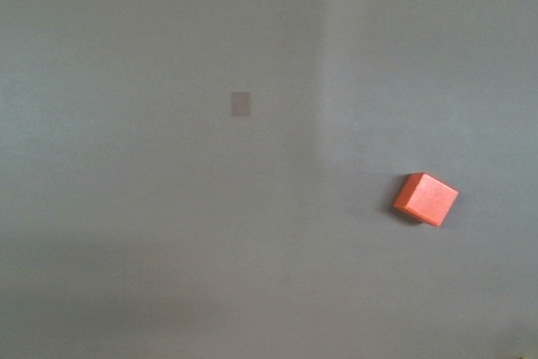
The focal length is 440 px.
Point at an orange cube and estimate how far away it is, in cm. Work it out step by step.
Pixel: (425, 198)
Edges: (403, 186), (448, 210)
Size in the image = √((448 − 403)² + (210 − 186)²) = 51 px
Real size ≈ 6.1 cm
Depth = focal length × real size ÷ size in the image = 440 × 6.1 ÷ 51 = 52.6 cm
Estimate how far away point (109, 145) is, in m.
0.547
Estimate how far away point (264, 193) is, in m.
0.561
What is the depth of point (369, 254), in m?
0.576
